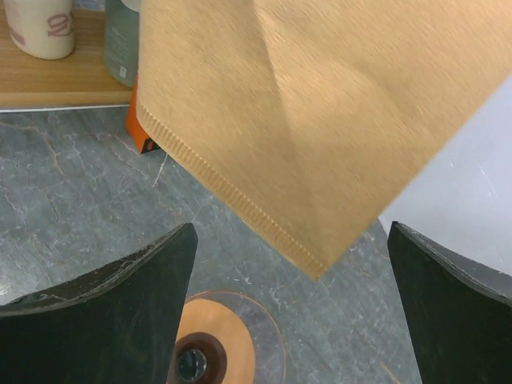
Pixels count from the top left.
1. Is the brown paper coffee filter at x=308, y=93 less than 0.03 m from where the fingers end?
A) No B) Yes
A) No
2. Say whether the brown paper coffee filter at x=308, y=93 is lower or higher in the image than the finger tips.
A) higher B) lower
A) higher
